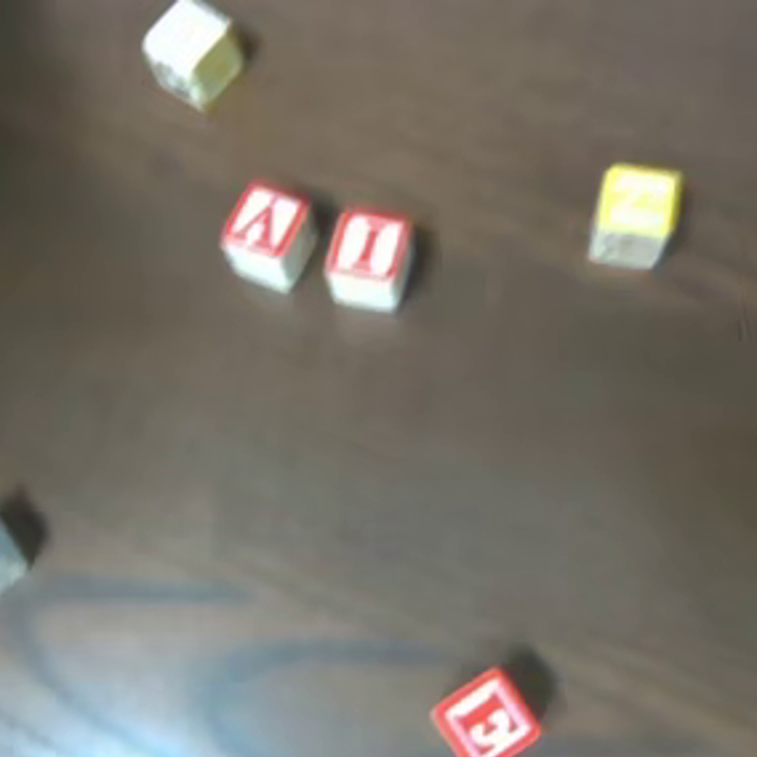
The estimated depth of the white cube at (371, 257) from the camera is 15 in.
